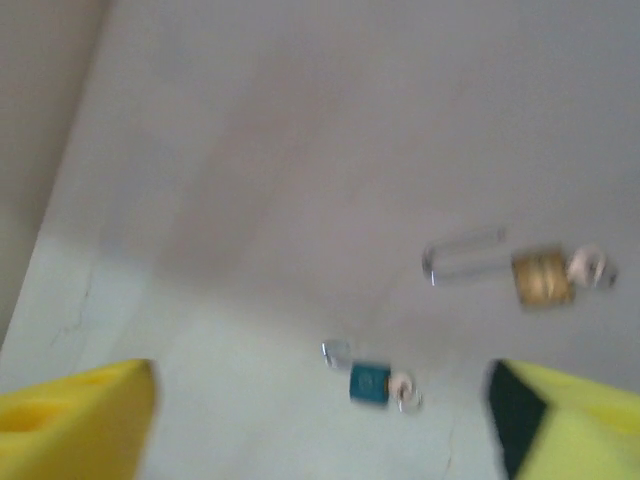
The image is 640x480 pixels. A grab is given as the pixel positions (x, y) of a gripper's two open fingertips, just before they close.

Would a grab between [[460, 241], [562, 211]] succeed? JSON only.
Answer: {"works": false, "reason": "misses"}

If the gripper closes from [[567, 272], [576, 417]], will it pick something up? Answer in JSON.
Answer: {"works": false, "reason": "finger_hits_object"}

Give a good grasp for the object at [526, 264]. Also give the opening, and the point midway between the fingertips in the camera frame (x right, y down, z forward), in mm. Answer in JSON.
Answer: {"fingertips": [[496, 291], [610, 259]], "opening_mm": 59, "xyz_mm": [130, 20, 219]}

